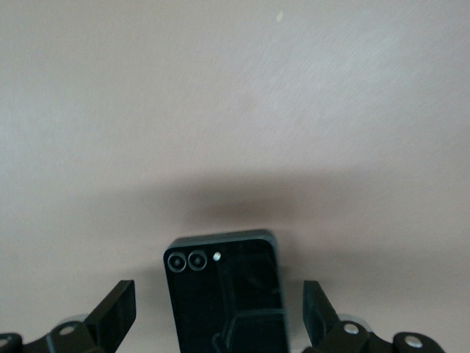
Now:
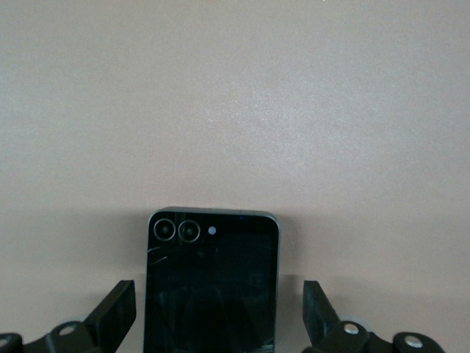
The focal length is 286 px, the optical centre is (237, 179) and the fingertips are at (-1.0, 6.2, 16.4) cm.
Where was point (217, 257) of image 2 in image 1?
[225, 278]
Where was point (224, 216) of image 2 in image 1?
[225, 243]
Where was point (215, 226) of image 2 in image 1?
[219, 252]
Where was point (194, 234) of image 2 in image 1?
[202, 263]
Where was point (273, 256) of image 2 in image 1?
[273, 270]
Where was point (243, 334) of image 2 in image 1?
[259, 337]
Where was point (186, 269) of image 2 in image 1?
[202, 291]
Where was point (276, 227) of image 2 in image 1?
[271, 247]
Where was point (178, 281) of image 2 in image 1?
[196, 302]
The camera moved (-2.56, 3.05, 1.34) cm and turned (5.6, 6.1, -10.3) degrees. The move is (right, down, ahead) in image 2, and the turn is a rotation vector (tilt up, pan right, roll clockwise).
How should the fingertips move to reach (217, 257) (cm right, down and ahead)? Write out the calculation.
Same point in image 1: (225, 278)
Lens distortion: small
Without the rotation = (225, 278) rotated by (-5.6, -6.1, 10.3) degrees = (172, 305)
Disparity in y = 305 − 257 = 48 px
Pixels from centre = 305 − 179 = 126 px
Depth = (focal length × move down − pixels from centre × move ahead) / disparity = (286 × 3.05 − 126 × 1.34) / 48 = (872.3 − 168.84) / 48 = 703.46 / 48 = 14.7 cm
Right of the camera = (x − centre x) × depth / focal length = (217 − 237) × 14.7 / 286 = -1.0 cm
Down from the camera = (y − centre y) × depth / focal length = (257 − 179) × 14.7 / 286 = 4.0 cm
From the fingertips = (right, down, depth) − fingertips = (-1.0, 4.0, 14.7) − (-1.0, 6.2, 16.4) = (0.0, -2.2, -1.7) cm
Between the fingers? no
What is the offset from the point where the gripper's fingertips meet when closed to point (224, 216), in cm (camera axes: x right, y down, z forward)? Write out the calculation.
Same point in image 1: (225, 243)
Lens distortion: small
Without the rotation = (225, 243) rotated by (-5.6, -6.1, 10.3) degrees = (179, 268)
Disparity in y = 268 − 216 = 52 px
Pixels from centre = 268 − 179 = 89 px
Depth = (focal length × move down − pixels from centre × move ahead) / disparity = (286 × 3.05 − 89 × 1.34) / 52 = (872.3 − 119.26) / 52 = 753.04 / 52 = 14.5 cm
Right of the camera = (x − centre x) × depth / focal length = (224 − 237) × 14.5 / 286 = -0.7 cm
Down from the camera = (y − centre y) × depth / focal length = (216 − 179) × 14.5 / 286 = 1.9 cm
From the fingertips = (right, down, depth) − fingertips = (-0.7, 1.9, 14.5) − (-1.0, 6.2, 16.4) = (0.3, -4.3, -1.9) cm
Between the fingers? no
